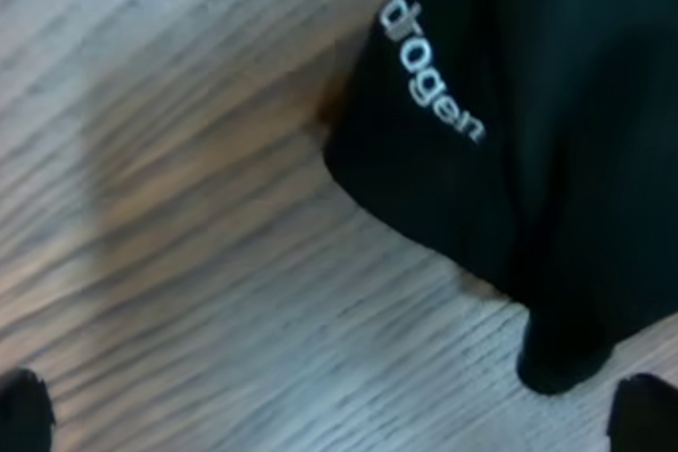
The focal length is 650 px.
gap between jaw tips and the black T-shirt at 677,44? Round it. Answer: 12 cm
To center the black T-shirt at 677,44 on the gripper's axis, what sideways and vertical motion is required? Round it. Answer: 8 cm right / 4 cm up
